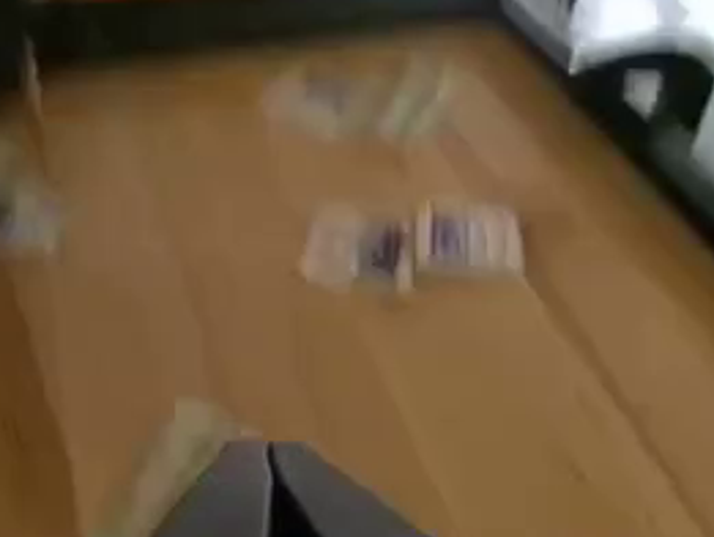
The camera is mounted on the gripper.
Operator: How far from the camera would you say the spot at (x=214, y=450) is? [cm] No need to be exact. Format: JSON
Robot: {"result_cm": 35}
Operator: What's the distance between the spot at (x=154, y=195) and the spot at (x=414, y=264)? [cm] No need to be exact. Format: JSON
Robot: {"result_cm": 14}
Operator: The spot at (x=214, y=450) is how far from the spot at (x=69, y=110)? [cm] No need to be exact. Format: JSON
Robot: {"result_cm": 26}
Operator: How far away from the viewer does the spot at (x=69, y=110) sit? [cm] No need to be exact. Format: JSON
Robot: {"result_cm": 51}
